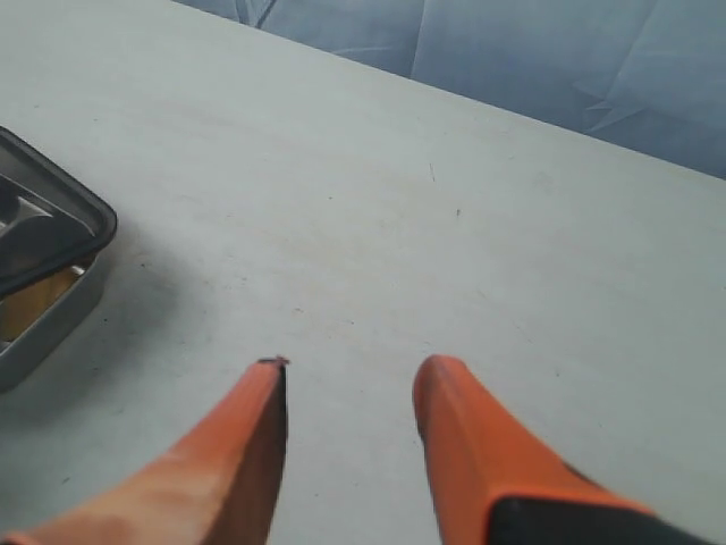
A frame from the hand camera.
How far does the box at pixel column 44, row 318 sit from the gripper fingertips? A rough figure will do. Approx. 366mm
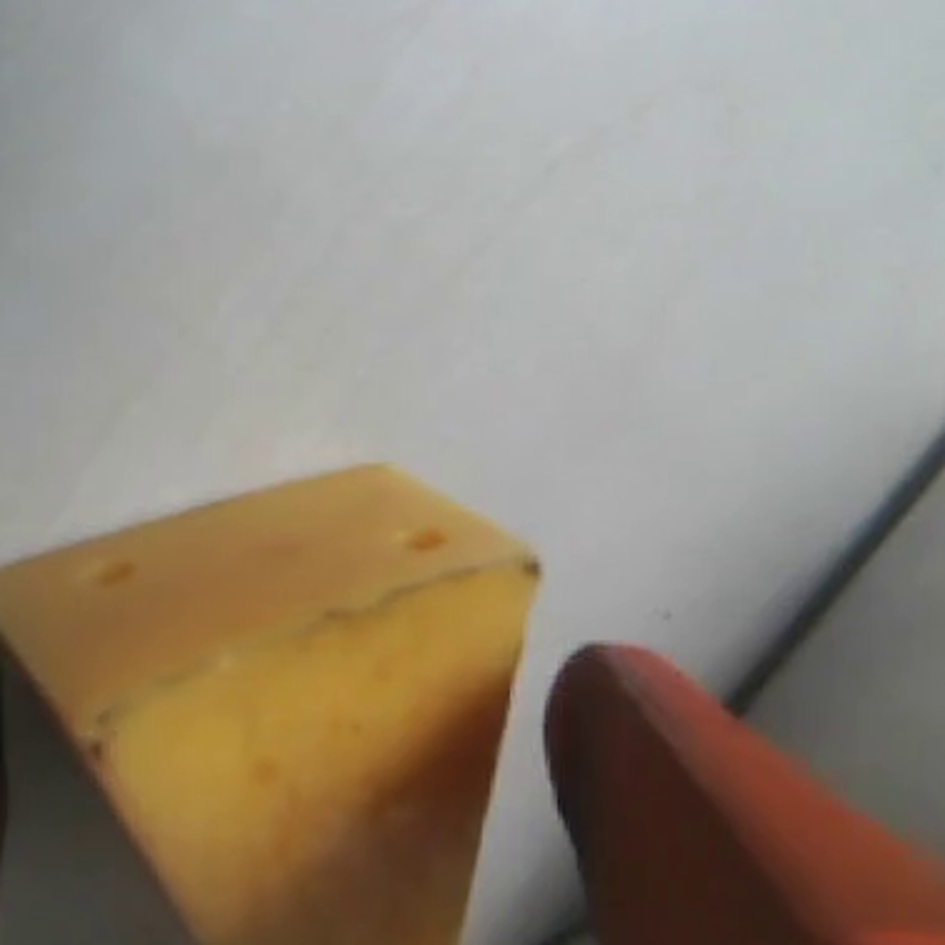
How far does the cheese at pixel column 258, row 813 sit from the gripper fingertips? A rough figure will do. Approx. 13mm
